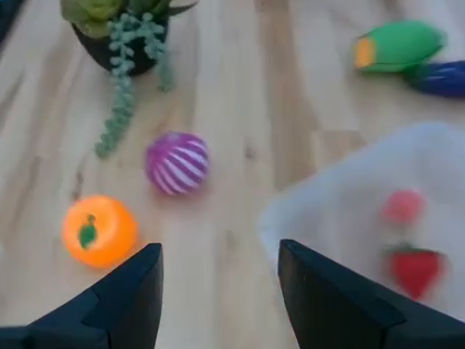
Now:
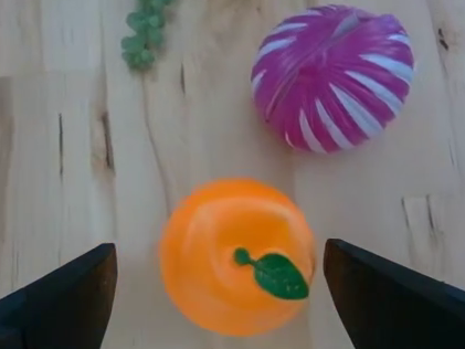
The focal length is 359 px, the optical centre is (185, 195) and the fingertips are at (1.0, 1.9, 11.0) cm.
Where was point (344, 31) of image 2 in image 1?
[171, 139]
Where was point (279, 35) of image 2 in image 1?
[153, 141]
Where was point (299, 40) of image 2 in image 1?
[156, 142]
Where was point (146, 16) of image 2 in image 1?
[108, 135]
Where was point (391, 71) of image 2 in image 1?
[191, 156]
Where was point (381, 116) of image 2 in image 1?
[191, 176]
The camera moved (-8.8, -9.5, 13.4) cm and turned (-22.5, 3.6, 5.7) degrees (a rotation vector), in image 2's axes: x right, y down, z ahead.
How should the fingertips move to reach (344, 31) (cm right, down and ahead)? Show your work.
Match in image 1: (171, 139)
Lens distortion: small
Corrected for the turn = (171, 139) rotated by (22.5, -3.6, -5.7) degrees = (130, -21)
Disparity in x = 130 − 344 = -214 px
Pixels from centre = 130 − 185 = -55 px
Depth = (focal length × move right − pixels from centre × move ahead) / disparity = (359 × (-8.8) − (-55) × 13.4) / (-214) = (-3159.2 − (-737)) / (-214) = -2422.2 / (-214) = 11.3 cm
Right of the camera = (x − centre x) × depth / focal length = (344 − 185) × 11.3 / 359 = 5.0 cm
Down from the camera = (y − centre y) × depth / focal length = (31 − 195) × 11.3 / 359 = -5.2 cm
From the fingertips = (right, down, depth) − fingertips = (5.0, -5.2, 11.3) − (1.0, 1.9, 11.0) = (4.0, -7.1, 0.3) cm
Between the fingers? no
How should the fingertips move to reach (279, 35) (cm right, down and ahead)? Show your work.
Match in image 1: (153, 141)
Lens distortion: small
Corrected for the turn = (153, 141) rotated by (22.5, -3.6, -5.7) degrees = (109, -17)
Disparity in x = 109 − 279 = -170 px
Pixels from centre = 109 − 185 = -76 px
Depth = (focal length × move right − pixels from centre × move ahead) / disparity = (359 × (-8.8) − (-76) × 13.4) / (-170) = (-3159.2 − (-1018.4)) / (-170) = -2140.8 / (-170) = 12.6 cm
Right of the camera = (x − centre x) × depth / focal length = (279 − 185) × 12.6 / 359 = 3.3 cm
Down from the camera = (y − centre y) × depth / focal length = (35 − 195) × 12.6 / 359 = -5.6 cm
From the fingertips = (right, down, depth) − fingertips = (3.3, -5.6, 12.6) − (1.0, 1.9, 11.0) = (2.3, -7.5, 1.6) cm
Between the fingers? no
